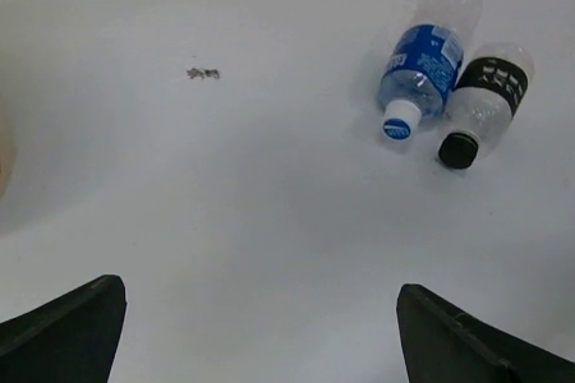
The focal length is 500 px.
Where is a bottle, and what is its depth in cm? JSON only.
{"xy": [419, 78], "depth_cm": 43.0}
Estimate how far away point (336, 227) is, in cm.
41.0
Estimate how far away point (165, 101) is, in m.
0.430
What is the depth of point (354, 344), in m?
0.368
